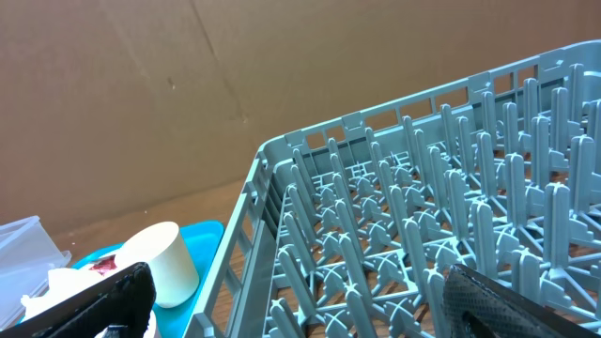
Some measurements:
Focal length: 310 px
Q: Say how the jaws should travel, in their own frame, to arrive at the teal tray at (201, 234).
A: Left: 16 centimeters, then down: 24 centimeters, then forward: 34 centimeters.
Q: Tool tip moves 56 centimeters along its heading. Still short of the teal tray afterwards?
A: No.
